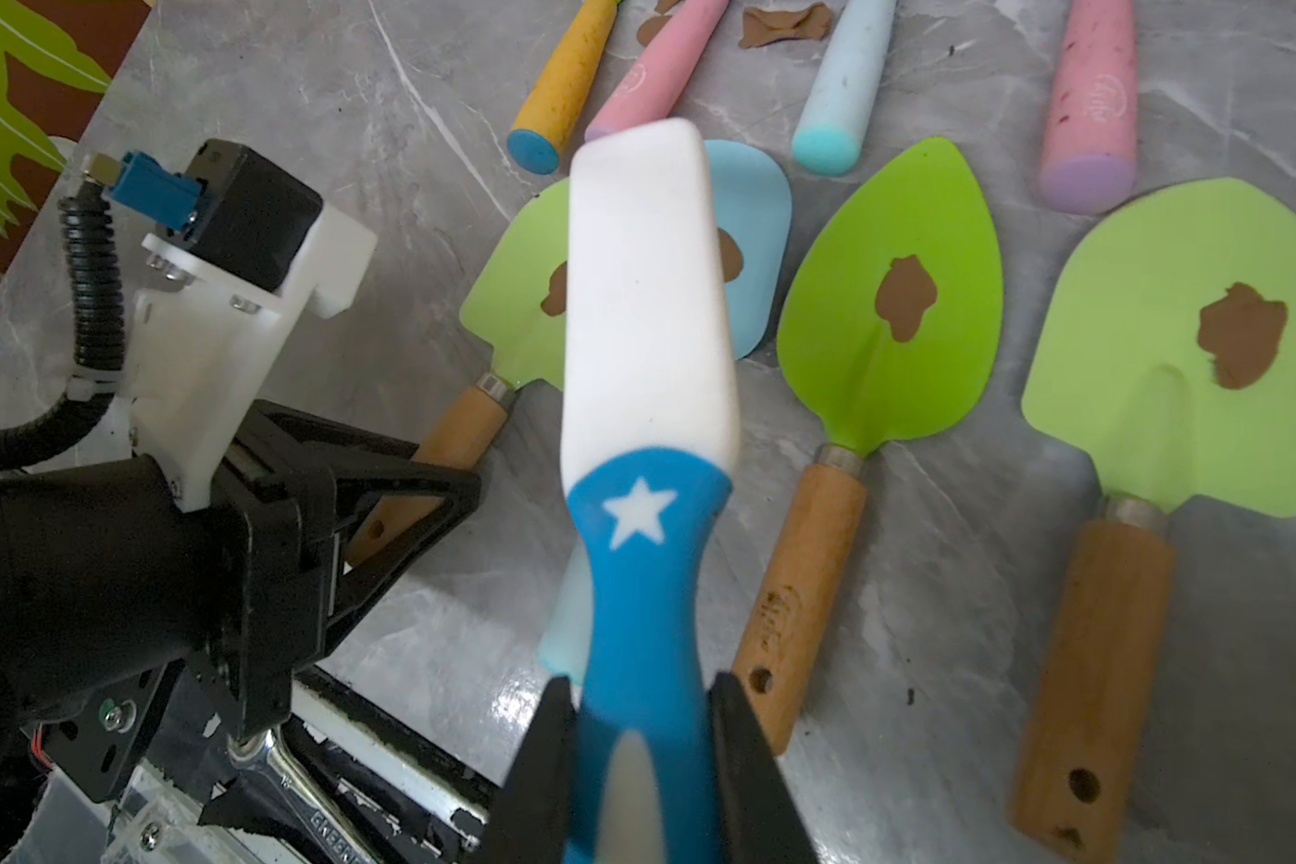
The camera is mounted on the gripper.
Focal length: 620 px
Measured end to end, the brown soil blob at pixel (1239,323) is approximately 1.1 inches.
